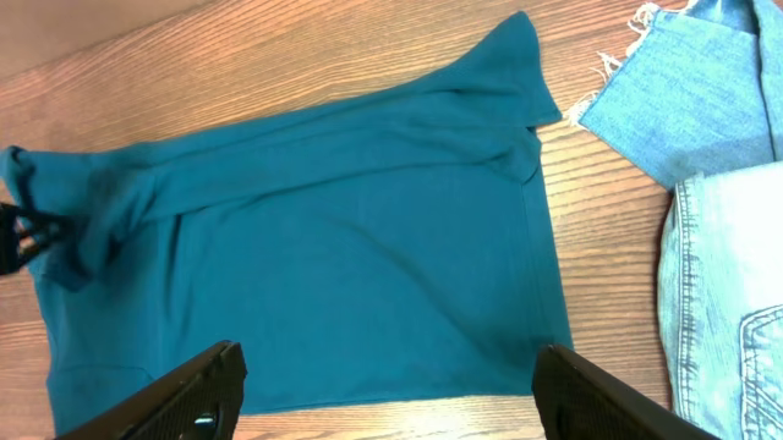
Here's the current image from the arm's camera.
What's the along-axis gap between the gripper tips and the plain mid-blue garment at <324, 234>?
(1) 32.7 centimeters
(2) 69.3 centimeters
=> 1
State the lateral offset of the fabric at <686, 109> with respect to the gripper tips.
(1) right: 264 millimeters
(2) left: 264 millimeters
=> 1
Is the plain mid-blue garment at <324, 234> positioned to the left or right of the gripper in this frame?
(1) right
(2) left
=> 2
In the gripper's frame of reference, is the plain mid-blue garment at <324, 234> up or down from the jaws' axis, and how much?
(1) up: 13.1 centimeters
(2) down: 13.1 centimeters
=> 2
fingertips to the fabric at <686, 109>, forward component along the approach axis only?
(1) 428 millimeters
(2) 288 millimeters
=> 2
